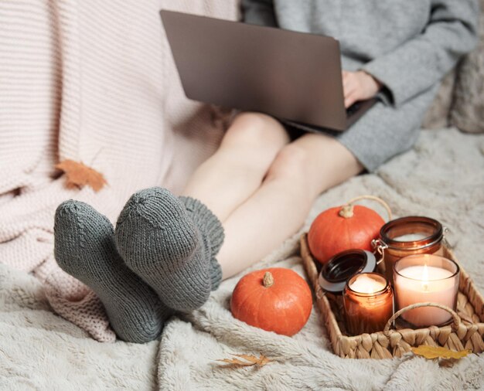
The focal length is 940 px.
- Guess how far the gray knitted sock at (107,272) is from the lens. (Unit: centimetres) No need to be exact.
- Close to 129 centimetres.
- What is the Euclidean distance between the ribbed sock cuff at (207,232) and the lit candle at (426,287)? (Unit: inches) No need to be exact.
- Best guess: 13 inches.
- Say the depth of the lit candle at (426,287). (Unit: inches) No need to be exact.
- It's roughly 50 inches from the lens.
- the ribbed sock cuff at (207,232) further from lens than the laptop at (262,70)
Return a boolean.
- False
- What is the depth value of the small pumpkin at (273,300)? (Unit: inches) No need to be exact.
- 53 inches.
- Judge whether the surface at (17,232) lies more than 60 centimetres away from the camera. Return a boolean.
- True
